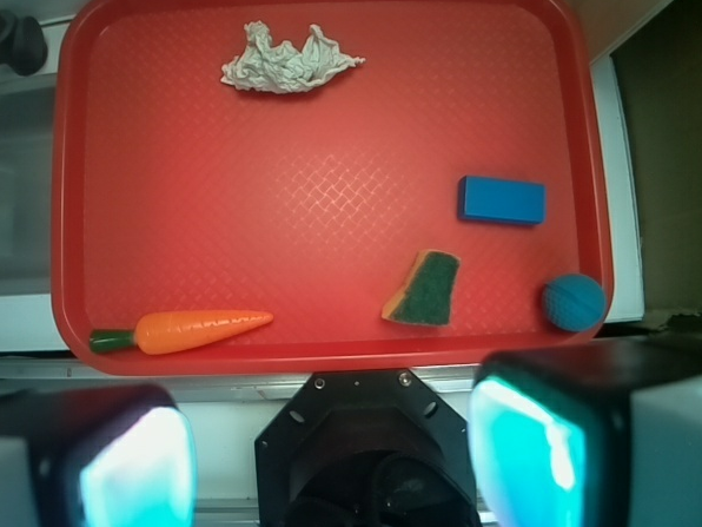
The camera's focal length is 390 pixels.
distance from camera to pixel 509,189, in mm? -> approx. 300 millimetres
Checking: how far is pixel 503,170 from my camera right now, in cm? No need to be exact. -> approx. 31 centimetres
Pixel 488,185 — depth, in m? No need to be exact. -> approx. 0.30 metres
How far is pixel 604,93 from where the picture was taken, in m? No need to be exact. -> approx. 0.33 metres
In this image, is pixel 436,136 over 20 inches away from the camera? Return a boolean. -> false
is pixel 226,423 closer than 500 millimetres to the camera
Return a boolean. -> true
